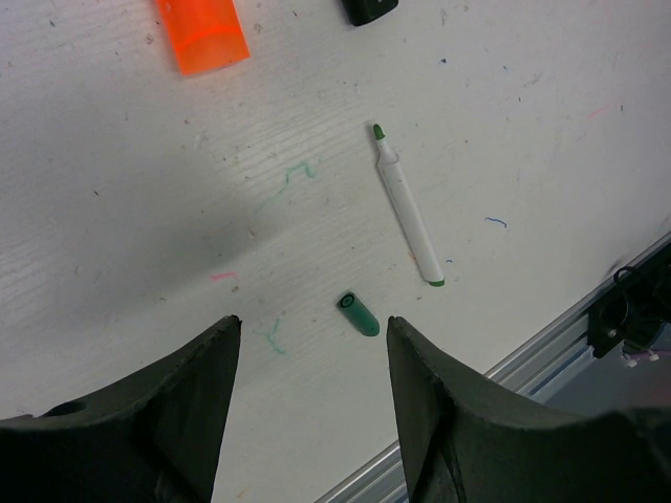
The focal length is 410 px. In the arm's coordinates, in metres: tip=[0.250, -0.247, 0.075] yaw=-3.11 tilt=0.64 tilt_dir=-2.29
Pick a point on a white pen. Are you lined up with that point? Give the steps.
White pen: pixel (390, 168)
Going straight down, the gripper lands at: (262, 258)
Offset right in the image ≈ 0.068 m
Offset up in the image ≈ 0.041 m
Image right, in the arm's axes = (cos(yaw), sin(yaw)) = (cos(-3.11), sin(-3.11)) = (-1.000, -0.032)
Image up, in the arm's axes = (-sin(yaw), cos(yaw)) = (0.032, -1.000)
Move = offset right × image right + offset up × image up = 0.068 × (-1.000, -0.032) + 0.041 × (0.032, -1.000) = (-0.067, -0.043) m
Target = tip + move = (0.250, -0.247) + (-0.067, -0.043) = (0.183, -0.290) m
Length of the move = √((-0.067)² + (-0.043)²) = 0.080 m
Lined up (within 0.02 m)? 0.080 ≥ 0.02, so no
